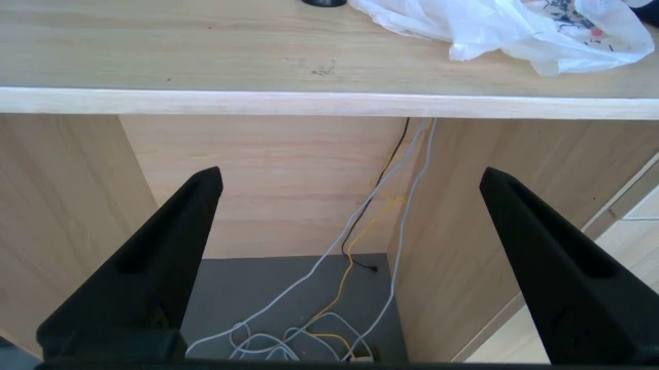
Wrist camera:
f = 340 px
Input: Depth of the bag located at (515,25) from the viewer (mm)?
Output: Around 242 mm
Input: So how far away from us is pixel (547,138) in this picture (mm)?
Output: Around 478 mm
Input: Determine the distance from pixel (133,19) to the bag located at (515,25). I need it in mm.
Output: Around 313 mm
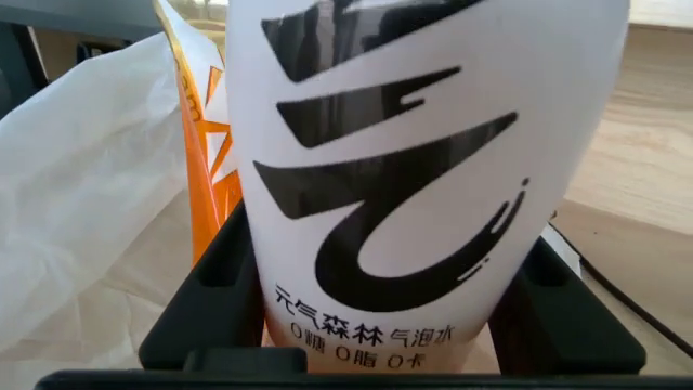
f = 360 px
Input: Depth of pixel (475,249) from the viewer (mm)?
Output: Around 62 mm
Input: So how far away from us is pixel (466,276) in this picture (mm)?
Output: Around 65 mm
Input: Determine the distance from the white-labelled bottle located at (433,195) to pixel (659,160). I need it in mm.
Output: Around 342 mm
